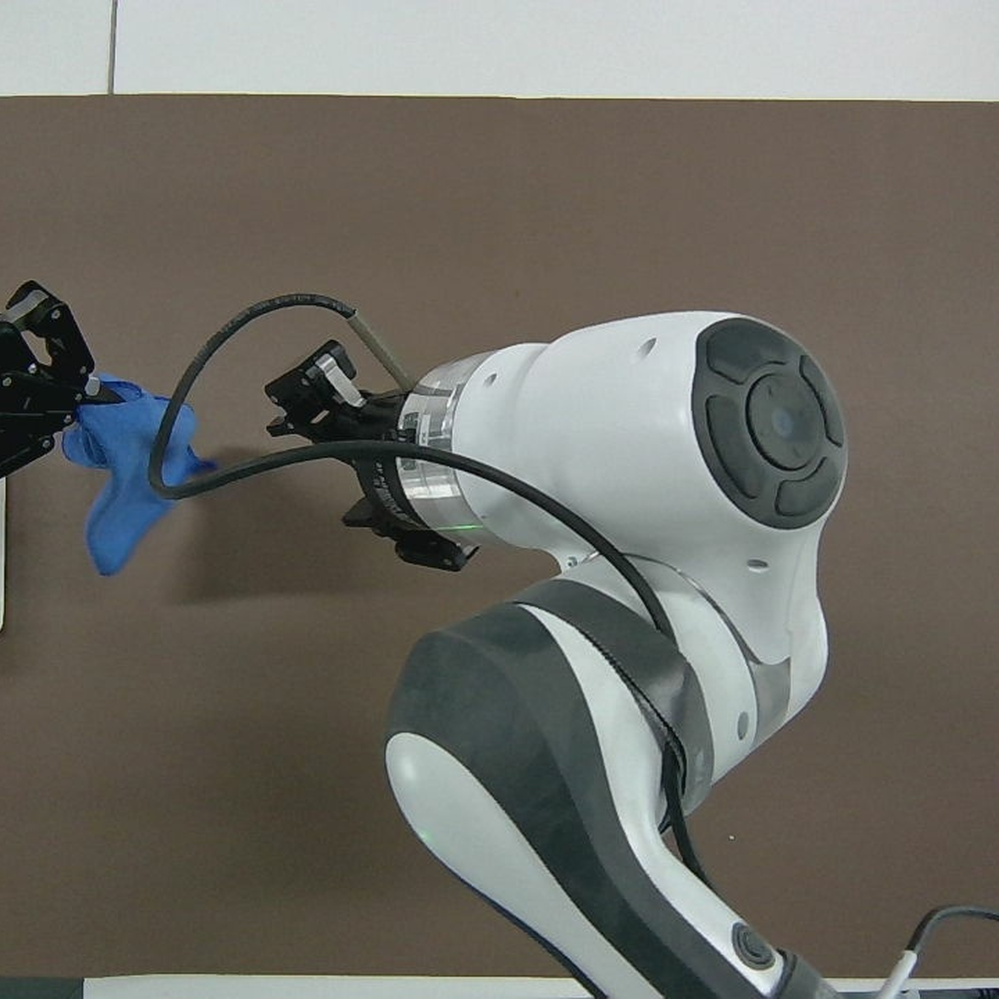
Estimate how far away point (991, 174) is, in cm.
88.8
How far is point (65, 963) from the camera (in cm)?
80.6
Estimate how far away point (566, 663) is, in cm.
30.3
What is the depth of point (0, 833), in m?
0.815
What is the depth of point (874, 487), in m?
0.857
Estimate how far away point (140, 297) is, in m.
0.880
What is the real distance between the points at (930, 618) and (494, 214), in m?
0.538
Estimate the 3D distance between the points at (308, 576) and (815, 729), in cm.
46.8
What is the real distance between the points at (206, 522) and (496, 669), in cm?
61.5
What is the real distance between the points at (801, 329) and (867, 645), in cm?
29.3
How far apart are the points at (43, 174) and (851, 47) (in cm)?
77.5
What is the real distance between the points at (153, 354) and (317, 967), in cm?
56.1
